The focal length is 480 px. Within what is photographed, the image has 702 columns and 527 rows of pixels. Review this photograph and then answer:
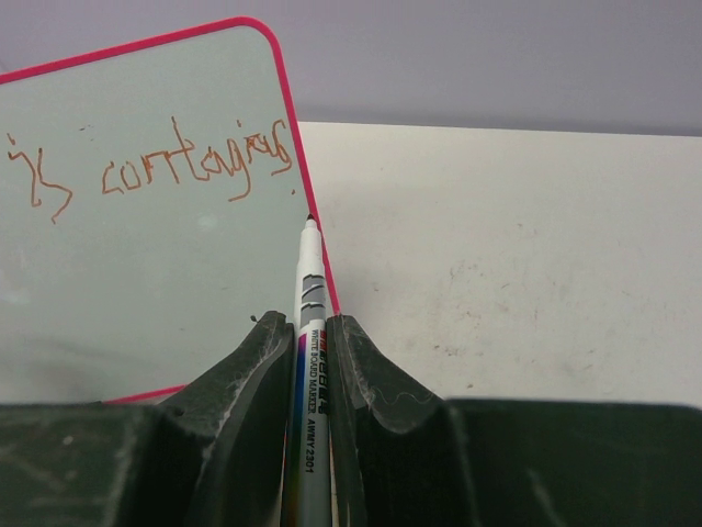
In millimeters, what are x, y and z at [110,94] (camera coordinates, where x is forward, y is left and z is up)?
(328, 173, 121)

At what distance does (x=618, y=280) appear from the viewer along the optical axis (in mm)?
476

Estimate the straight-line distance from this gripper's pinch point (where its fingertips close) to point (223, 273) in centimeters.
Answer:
25.5

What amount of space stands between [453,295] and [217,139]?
0.271 metres

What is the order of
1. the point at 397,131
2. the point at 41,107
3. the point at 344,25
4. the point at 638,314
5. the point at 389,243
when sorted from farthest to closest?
the point at 397,131 > the point at 344,25 > the point at 389,243 > the point at 638,314 > the point at 41,107

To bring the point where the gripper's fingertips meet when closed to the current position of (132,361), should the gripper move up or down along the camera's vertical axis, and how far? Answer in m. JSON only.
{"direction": "down", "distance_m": 0.069}

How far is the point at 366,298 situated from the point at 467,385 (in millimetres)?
131

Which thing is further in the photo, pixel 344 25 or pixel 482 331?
pixel 344 25

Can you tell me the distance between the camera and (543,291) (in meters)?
0.477

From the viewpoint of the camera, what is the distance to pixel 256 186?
364mm

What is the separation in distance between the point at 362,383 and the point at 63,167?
34.8cm

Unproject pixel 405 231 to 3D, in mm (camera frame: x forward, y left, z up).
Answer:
(544, -60, 36)

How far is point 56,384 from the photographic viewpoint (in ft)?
1.330

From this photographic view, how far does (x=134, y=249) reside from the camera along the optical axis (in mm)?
370

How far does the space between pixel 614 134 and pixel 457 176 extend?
0.204 meters

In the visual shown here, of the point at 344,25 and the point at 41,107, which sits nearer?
the point at 41,107

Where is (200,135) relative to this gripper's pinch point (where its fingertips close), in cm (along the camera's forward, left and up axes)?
(19.7, 9.8, 11.3)

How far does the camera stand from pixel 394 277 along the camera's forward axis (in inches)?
19.85

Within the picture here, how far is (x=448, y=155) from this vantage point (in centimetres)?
62.0

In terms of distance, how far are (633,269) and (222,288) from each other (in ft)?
1.293

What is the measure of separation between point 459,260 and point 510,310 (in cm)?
7.5

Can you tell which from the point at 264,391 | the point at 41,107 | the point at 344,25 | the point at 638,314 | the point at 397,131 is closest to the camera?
the point at 264,391

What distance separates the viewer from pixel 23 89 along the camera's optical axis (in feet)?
1.047

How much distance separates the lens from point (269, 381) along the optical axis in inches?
3.56

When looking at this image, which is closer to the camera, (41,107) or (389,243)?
(41,107)

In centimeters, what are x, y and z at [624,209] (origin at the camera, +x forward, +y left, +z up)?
(53.3, -29.5, 5.9)

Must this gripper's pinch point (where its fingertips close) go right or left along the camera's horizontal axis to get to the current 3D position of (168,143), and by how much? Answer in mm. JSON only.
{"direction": "left", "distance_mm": 122}
